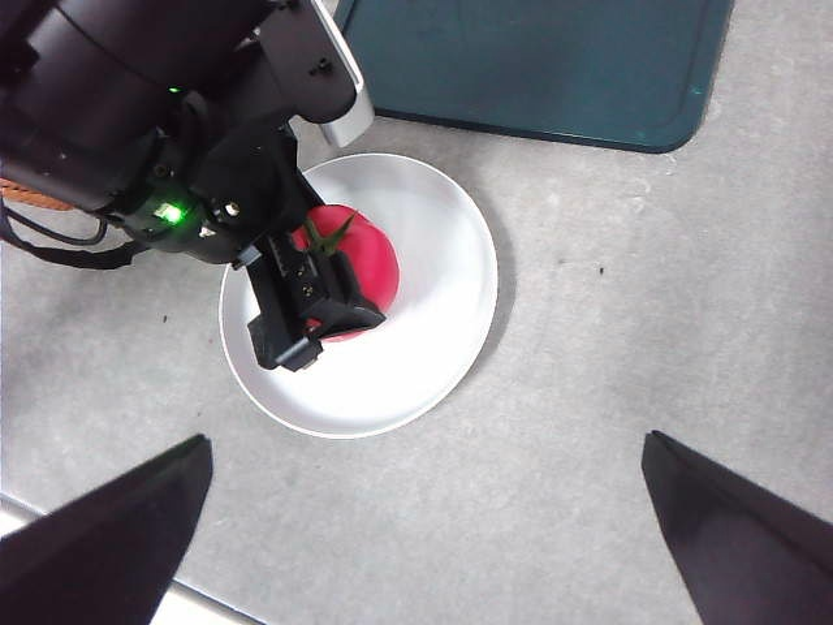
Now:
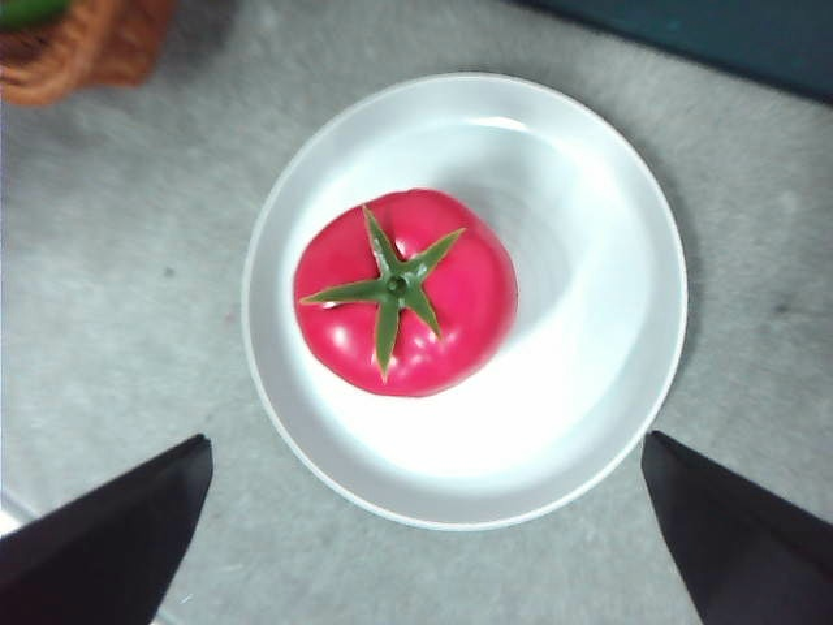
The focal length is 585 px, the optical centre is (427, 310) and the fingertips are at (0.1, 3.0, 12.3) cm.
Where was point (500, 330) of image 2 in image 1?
[383, 286]
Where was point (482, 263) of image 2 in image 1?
[370, 235]
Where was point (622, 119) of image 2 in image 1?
[452, 169]
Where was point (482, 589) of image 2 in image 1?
[404, 487]
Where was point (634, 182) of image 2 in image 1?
[459, 200]
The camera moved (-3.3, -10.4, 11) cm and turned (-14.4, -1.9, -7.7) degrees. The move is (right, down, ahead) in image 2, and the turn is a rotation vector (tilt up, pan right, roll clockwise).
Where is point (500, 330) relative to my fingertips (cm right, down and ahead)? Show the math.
Same point in image 1: (383, 286)
Lens distortion: small
Without the rotation = (383, 286) rotated by (14.4, 1.9, 7.7) degrees = (415, 130)
Parallax in y = 130 - 330 = -200 px
Pixels from centre = 130 - 310 = -180 px
Depth = (focal length * move down - pixels from centre * move ahead) / parallax = (585 * (-10.4) - (-180) * 11) / (-200) = (-6084 - (-1980)) / (-200) = -4104 / (-200) = 20.5 cm
Right of the camera = (x - centre x) * depth / focal length = (500 - 427) * 20.5 / 585 = 2.6 cm
Down from the camera = (y - centre y) * depth / focal length = (330 - 310) * 20.5 / 585 = 0.7 cm
Offset = (right, down, depth) - fingertips = (2.6, 0.7, 20.5) - (0.1, 3.0, 12.3) = (2.5, -2.3, 8.2) cm
Between the fingers? no
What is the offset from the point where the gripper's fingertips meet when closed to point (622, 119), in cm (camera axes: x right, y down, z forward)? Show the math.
Same point in image 1: (452, 169)
Lens distortion: small
Without the rotation = (452, 169) rotated by (14.4, 1.9, 7.7) degrees = (506, 6)
Parallax in x = 506 - 622 = -116 px
Pixels from centre = 506 - 427 = 79 px
Depth = (focal length * move right - pixels from centre * move ahead) / parallax = (585 * (-3.3) - 79 * 11) / (-116) = (-1930.5 - 869) / (-116) = -2799.5 / (-116) = 24.1 cm
Right of the camera = (x - centre x) * depth / focal length = (622 - 427) * 24.1 / 585 = 8.0 cm
Down from the camera = (y - centre y) * depth / focal length = (119 - 310) * 24.1 / 585 = -7.9 cm
Offset = (right, down, depth) - fingertips = (8.0, -7.9, 24.1) - (0.1, 3.0, 12.3) = (7.9, -10.9, 11.8) cm
Between the fingers? no
